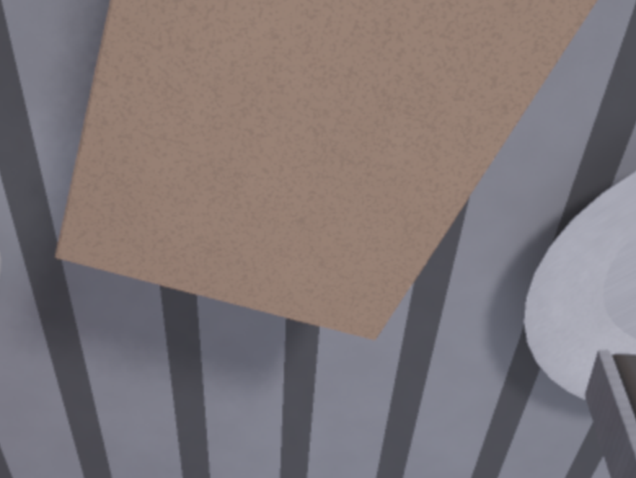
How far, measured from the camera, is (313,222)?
0.760 feet

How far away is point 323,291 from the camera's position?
25.1 cm

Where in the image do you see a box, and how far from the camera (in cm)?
(331,59), 19.5 cm

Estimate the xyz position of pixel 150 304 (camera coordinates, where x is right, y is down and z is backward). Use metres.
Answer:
(-0.076, 0.030, -0.343)

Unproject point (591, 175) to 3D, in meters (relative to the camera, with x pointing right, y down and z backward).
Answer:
(0.109, -0.025, -0.295)

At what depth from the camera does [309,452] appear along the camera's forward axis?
0.42 metres

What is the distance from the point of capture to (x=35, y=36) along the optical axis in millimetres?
258

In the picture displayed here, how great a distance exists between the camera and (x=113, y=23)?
0.621ft

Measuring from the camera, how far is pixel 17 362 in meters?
0.37

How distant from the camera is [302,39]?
192mm

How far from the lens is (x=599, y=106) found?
0.28 metres
